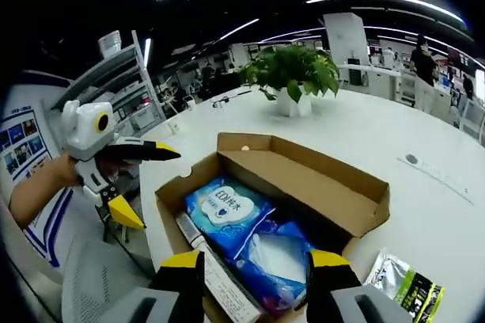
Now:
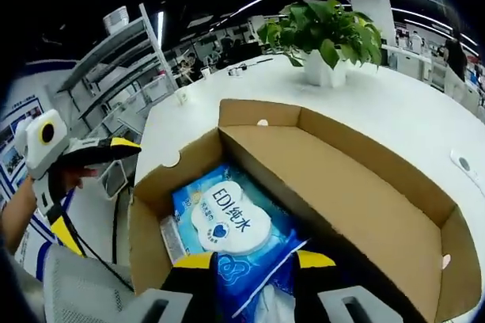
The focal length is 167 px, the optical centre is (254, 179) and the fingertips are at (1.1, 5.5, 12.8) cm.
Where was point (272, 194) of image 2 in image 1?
[255, 189]
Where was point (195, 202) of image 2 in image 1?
[202, 200]
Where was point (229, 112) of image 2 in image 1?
[224, 141]
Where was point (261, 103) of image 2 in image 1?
[244, 135]
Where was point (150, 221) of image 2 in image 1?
[169, 216]
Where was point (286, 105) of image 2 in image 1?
[262, 135]
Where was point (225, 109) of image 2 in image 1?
[221, 139]
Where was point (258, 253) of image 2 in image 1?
[247, 221]
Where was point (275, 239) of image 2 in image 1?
[257, 213]
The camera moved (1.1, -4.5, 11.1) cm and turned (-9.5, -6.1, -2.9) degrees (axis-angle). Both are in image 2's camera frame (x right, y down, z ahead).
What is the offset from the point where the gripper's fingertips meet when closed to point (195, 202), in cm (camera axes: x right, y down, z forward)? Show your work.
Same point in image 1: (202, 200)
Lens distortion: small
Corrected for the turn = (202, 200) rotated by (9.5, 6.1, 2.9) degrees = (221, 170)
Parallax in y = 170 - 202 = -32 px
Pixels from centre = 170 - 179 = -9 px
Depth = (focal length × move down - pixels from centre × move ahead) / parallax = (167 × (-4.5) - (-9) × 11.1) / (-32) = (-751.5 - (-99.9)) / (-32) = -651.6 / (-32) = 20.4 cm
Right of the camera ≈ -7.6 cm
Down from the camera ≈ 2.9 cm
Offset = (right, down, depth) - fingertips = (-7.6, 2.9, 20.4) - (1.1, 5.5, 12.8) = (-8.7, -2.6, 7.6) cm
Between the fingers? no
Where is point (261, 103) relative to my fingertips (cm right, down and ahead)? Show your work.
Same point in image 1: (244, 135)
Lens distortion: small
Corrected for the turn = (244, 135) rotated by (9.5, 6.1, 2.9) degrees = (265, 104)
Parallax in x = 265 - 261 = 4 px, too small to triangulate
Estimated depth ≈ 23.0 cm
Right of the camera ≈ 1.1 cm
Down from the camera ≈ -11.3 cm
Offset = (right, down, depth) - fingertips = (1.1, -11.3, 23.0) - (1.1, 5.5, 12.8) = (0.0, -16.8, 10.2) cm
Between the fingers? no
